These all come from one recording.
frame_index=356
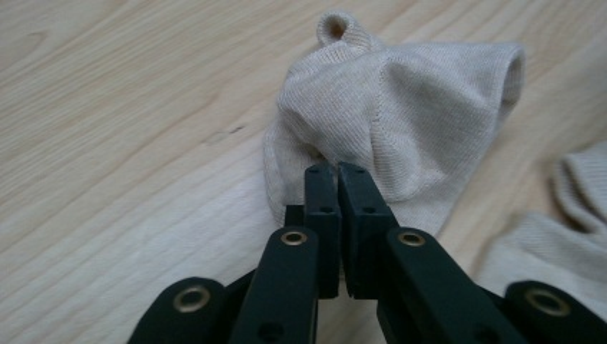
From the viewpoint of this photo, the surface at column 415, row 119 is 9.3 centimeters away.
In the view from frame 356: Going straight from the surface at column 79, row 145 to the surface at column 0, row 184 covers 3.2 centimeters.
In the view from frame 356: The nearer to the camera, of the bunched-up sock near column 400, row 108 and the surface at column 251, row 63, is the bunched-up sock near column 400, row 108.
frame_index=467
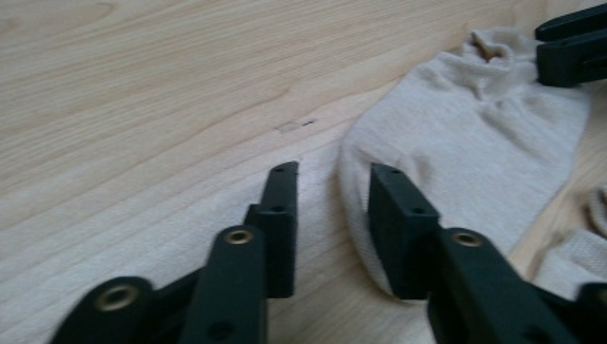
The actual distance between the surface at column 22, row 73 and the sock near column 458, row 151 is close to 18.3 centimeters.
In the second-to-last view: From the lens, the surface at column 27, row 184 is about 12.3 centimeters away.
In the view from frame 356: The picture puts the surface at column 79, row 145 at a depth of 13.0 centimeters.
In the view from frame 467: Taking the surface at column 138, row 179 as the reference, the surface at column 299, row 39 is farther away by 5.5 centimeters.
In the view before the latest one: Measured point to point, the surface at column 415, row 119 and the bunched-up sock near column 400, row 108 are 0.6 centimeters apart.
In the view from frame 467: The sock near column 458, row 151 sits 12.3 centimeters from the camera.
